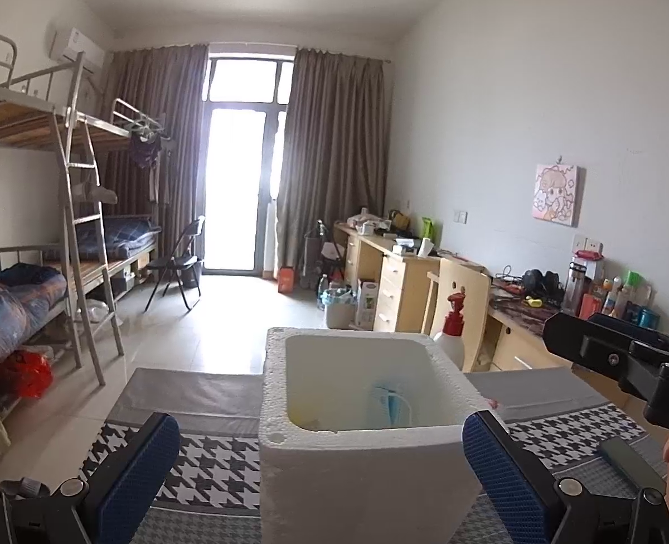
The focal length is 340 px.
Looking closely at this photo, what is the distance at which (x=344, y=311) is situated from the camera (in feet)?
8.994

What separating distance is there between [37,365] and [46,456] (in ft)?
1.623

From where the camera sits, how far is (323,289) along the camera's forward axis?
295.8 centimetres

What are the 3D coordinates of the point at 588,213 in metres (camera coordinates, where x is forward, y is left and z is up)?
(1.244, -1.157, 0.304)

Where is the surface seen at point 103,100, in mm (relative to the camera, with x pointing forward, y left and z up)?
(2945, 2587, 2086)

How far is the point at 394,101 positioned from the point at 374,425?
12.854 ft

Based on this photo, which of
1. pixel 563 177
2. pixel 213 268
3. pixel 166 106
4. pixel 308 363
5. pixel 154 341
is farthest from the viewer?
pixel 213 268

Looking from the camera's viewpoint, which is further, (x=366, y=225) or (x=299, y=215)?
(x=299, y=215)

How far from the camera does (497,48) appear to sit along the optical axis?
1775mm

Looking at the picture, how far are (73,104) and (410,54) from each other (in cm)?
318.8

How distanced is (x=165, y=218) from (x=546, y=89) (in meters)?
3.583

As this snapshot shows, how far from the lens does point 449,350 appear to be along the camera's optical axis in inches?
16.07

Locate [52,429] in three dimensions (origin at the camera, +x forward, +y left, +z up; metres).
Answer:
(1.049, 1.300, -0.675)

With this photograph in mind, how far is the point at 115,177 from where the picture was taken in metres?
3.198

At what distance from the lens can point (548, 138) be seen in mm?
1469

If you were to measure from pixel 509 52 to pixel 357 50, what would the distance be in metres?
2.307

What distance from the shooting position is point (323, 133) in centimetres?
361.0

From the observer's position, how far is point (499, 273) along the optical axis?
1893mm

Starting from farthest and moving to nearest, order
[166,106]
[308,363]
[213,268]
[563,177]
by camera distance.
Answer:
[213,268]
[166,106]
[563,177]
[308,363]

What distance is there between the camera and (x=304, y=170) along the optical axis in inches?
144.15

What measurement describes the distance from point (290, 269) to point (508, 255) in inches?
88.66

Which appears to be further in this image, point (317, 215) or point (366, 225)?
point (317, 215)

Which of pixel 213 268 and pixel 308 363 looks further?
pixel 213 268
